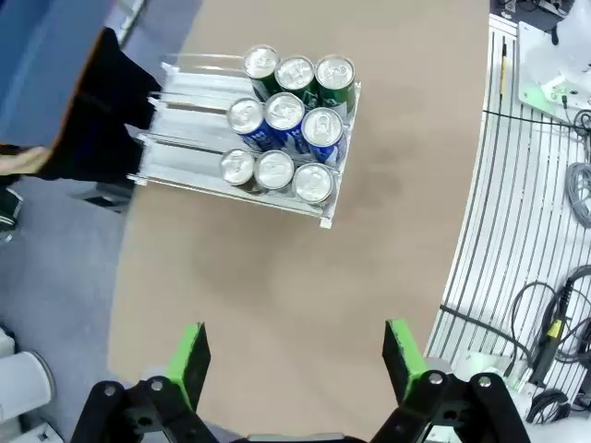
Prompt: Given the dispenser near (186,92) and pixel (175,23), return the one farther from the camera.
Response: Pixel (175,23) is further.

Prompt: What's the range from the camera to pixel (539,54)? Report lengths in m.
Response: Maybe 0.537 m.

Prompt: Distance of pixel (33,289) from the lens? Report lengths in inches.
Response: Around 66.3 in.

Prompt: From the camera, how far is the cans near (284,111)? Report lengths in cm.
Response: About 40.8 cm from the camera.

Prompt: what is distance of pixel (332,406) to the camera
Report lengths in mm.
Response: 527 mm or so.

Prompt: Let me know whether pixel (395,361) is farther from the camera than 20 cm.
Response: no

